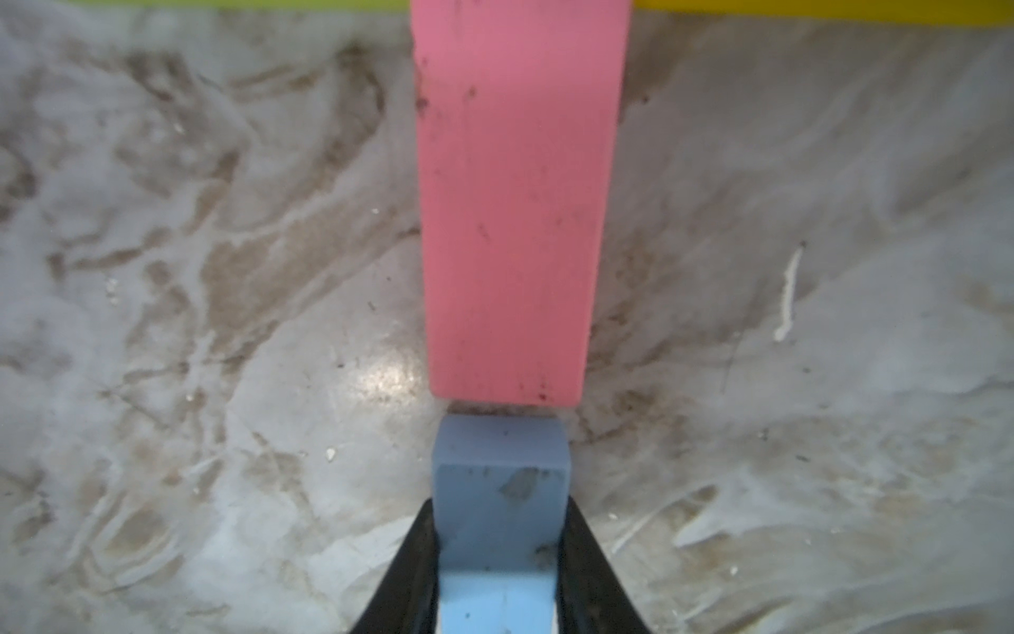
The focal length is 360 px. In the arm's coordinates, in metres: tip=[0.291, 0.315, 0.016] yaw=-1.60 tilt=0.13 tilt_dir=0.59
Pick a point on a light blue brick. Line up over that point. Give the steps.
Light blue brick: pixel (500, 495)
Going straight down, the gripper lands at: (502, 516)
Gap right in the picture ≈ 0.001 m
Gap up in the picture ≈ 0.022 m
Picture right, in the arm's axes = (cos(yaw), sin(yaw)) = (cos(-1.60), sin(-1.60)) = (-0.029, -1.000)
Picture up, in the arm's axes = (-sin(yaw), cos(yaw)) = (1.000, -0.029)
Move = gap right × picture right + gap up × picture up = 0.001 × (-0.029, -1.000) + 0.022 × (1.000, -0.029) = (0.022, -0.002) m
Goal = tip + move = (0.291, 0.315) + (0.022, -0.002) = (0.313, 0.313) m
Length of the move = √(0.022² + (-0.002)²) = 0.022 m
Already lined up (within 0.02 m)? 0.022 ≥ 0.02, so no
